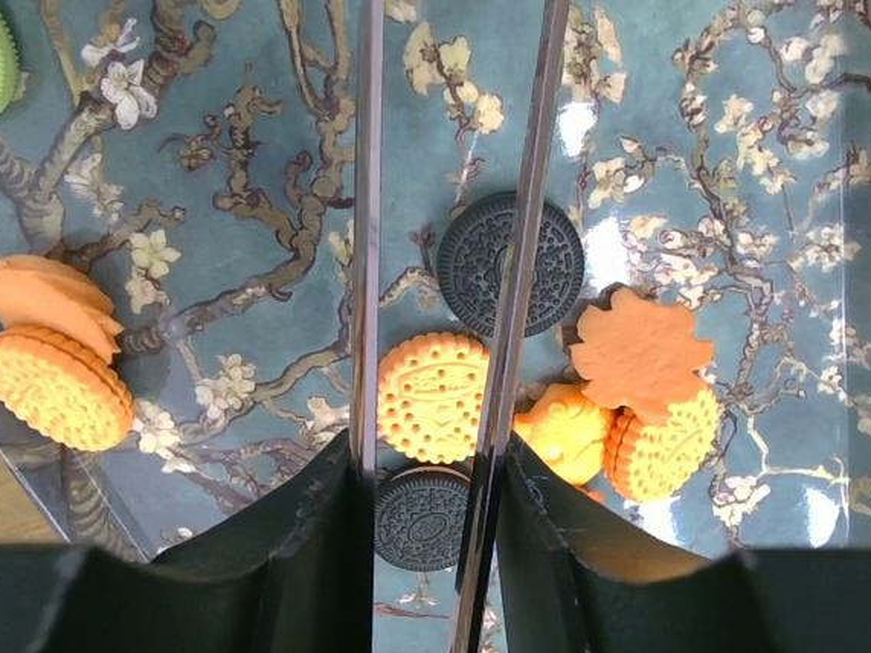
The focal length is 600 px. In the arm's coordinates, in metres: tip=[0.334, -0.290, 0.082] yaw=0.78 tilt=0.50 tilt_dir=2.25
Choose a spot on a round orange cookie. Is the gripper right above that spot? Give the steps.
Round orange cookie: pixel (433, 374)
Going straight down, the gripper lands at: (419, 367)
Offset right in the picture ≈ 0.006 m
Offset up in the picture ≈ -0.003 m
Picture right, in the arm's axes = (cos(yaw), sin(yaw)) = (cos(0.78), sin(0.78)) = (0.711, 0.703)
Picture up, in the arm's axes = (-sin(yaw), cos(yaw)) = (-0.703, 0.711)
Move = offset right × picture right + offset up × picture up = 0.006 × (0.711, 0.703) + (-0.003) × (-0.703, 0.711) = (0.006, 0.002) m
New position = tip + move = (0.334, -0.290) + (0.006, 0.002) = (0.340, -0.288) m
Distance to move = √(0.006² + 0.002²) = 0.006 m
Lined up (within 0.02 m)? 0.006 < 0.02, so yes
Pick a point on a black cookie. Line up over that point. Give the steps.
Black cookie: pixel (420, 507)
Going straight down, the gripper lands at: (419, 367)
Offset right in the picture ≈ 0.000 m
Offset up in the picture ≈ -0.056 m
Picture right, in the arm's axes = (cos(yaw), sin(yaw)) = (cos(0.78), sin(0.78)) = (0.711, 0.703)
Picture up, in the arm's axes = (-sin(yaw), cos(yaw)) = (-0.703, 0.711)
Move = offset right × picture right + offset up × picture up = 0.000 × (0.711, 0.703) + (-0.056) × (-0.703, 0.711) = (0.039, -0.040) m
New position = tip + move = (0.334, -0.290) + (0.039, -0.040) = (0.373, -0.330) m
Distance to move = √(0.039² + (-0.040)²) = 0.056 m
Already lined up (within 0.02 m)? 0.056 ≥ 0.02, so no
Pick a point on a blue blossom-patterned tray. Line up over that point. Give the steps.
Blue blossom-patterned tray: pixel (170, 156)
Going straight down, the gripper lands at: (419, 367)
Offset right in the picture ≈ -0.072 m
Offset up in the picture ≈ 0.066 m
Picture right, in the arm's axes = (cos(yaw), sin(yaw)) = (cos(0.78), sin(0.78)) = (0.711, 0.703)
Picture up, in the arm's axes = (-sin(yaw), cos(yaw)) = (-0.703, 0.711)
Move = offset right × picture right + offset up × picture up = -0.072 × (0.711, 0.703) + 0.066 × (-0.703, 0.711) = (-0.098, -0.004) m
New position = tip + move = (0.334, -0.290) + (-0.098, -0.004) = (0.236, -0.294) m
Distance to move = √((-0.098)² + (-0.004)²) = 0.098 m
Already lined up (within 0.02 m)? 0.098 ≥ 0.02, so no
